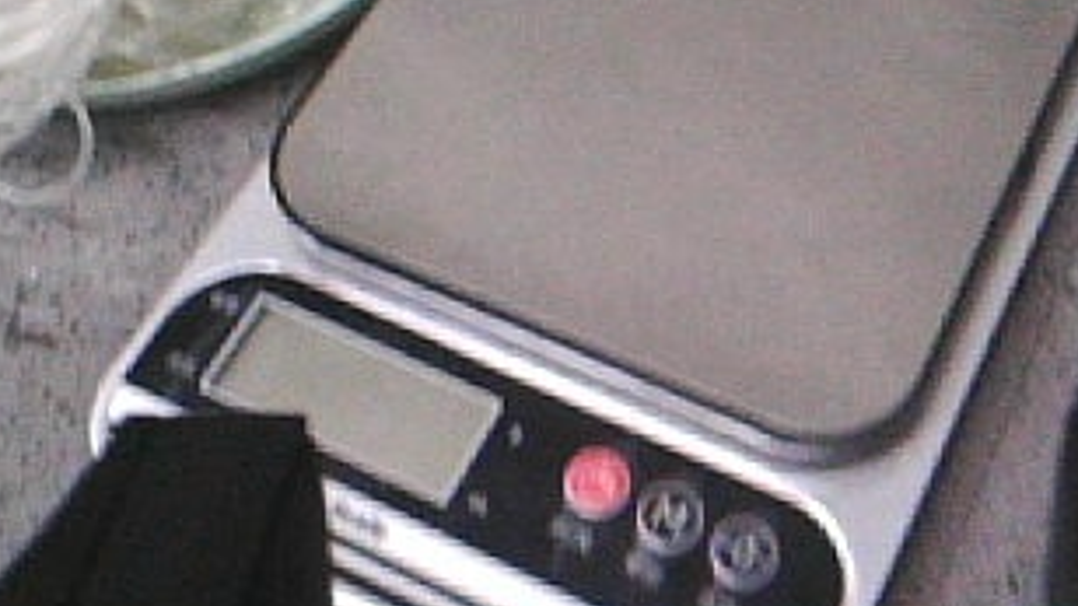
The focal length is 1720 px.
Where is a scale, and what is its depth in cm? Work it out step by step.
Pixel: (624, 257)
Edges: (332, 60), (971, 380)
Size in pixels = √((971 - 332)² + (380 - 60)²) = 715 px
Actual size ≈ 14.1 cm
Depth = focal length · actual size / size in pixels = 1720 · 14.1 / 715 = 33.9 cm
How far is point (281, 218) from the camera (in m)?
0.347
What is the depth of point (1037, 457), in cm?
33.5
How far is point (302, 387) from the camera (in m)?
0.326
